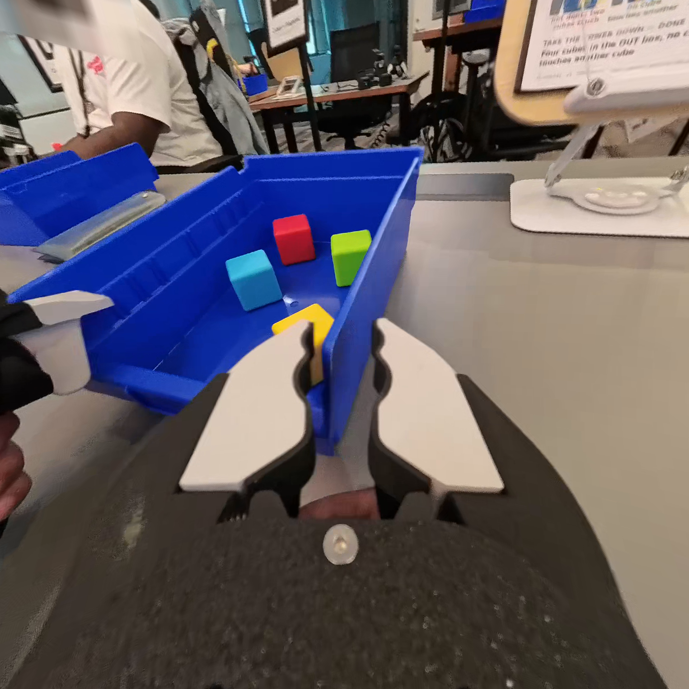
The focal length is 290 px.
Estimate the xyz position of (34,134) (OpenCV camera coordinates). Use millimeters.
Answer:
(-3596, -2431, 3351)

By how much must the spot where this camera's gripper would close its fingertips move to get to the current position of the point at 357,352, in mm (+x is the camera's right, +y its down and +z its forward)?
(8, 14, 26)

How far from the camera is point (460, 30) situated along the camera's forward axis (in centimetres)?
150.8

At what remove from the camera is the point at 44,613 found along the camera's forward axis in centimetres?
14.9

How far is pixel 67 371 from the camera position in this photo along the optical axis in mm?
178

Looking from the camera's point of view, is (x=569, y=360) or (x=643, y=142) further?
(x=643, y=142)

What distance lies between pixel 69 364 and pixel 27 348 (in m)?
0.021

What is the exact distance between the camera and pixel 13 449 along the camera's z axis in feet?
0.562

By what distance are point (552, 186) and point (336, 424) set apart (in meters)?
0.462

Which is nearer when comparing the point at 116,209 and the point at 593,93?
the point at 593,93

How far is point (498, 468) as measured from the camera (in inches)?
2.59

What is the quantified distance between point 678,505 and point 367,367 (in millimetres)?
186

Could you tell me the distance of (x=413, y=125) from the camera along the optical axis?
1990 mm

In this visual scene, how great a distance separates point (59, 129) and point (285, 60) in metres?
3.410

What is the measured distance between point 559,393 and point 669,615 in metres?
0.111

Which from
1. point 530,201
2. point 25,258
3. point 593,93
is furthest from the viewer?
point 25,258

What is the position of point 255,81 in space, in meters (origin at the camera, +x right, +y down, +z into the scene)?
(-0.694, -2.055, 2.260)

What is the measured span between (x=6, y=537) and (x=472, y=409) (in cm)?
28.1

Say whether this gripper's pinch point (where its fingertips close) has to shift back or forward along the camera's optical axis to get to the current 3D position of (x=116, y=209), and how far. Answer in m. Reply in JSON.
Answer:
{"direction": "forward", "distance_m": 0.381}

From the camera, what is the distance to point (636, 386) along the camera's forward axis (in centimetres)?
19.5

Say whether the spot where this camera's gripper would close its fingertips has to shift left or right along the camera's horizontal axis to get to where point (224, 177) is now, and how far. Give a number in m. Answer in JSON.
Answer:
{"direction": "left", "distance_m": 0.130}

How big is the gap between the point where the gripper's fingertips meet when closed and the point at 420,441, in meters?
0.082

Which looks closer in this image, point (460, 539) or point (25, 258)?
point (460, 539)

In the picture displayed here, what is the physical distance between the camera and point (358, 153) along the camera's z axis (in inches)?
12.05

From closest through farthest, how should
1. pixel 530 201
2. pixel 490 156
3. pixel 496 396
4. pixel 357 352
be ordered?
pixel 357 352 < pixel 496 396 < pixel 530 201 < pixel 490 156

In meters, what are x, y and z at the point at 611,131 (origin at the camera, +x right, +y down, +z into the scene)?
(2.425, -1.932, 2.627)

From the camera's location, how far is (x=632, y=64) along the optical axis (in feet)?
0.755
